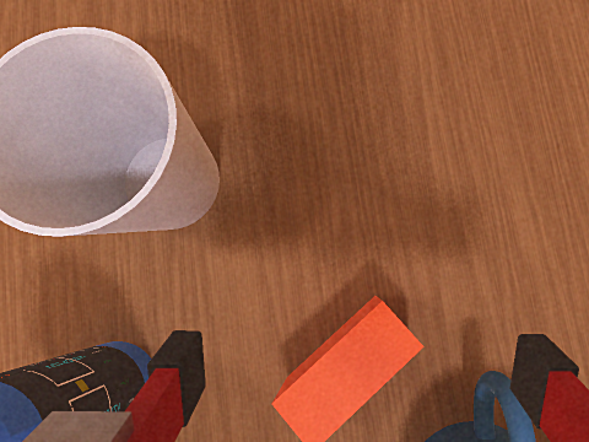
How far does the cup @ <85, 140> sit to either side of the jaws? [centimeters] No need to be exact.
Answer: 14 centimeters left
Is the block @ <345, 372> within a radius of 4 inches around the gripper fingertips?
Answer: yes
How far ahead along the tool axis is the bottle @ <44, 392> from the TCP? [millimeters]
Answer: 27 millimeters
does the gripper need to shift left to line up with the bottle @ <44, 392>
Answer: yes
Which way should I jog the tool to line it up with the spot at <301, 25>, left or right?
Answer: left
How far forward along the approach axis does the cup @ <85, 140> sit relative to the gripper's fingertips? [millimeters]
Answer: 106 millimeters
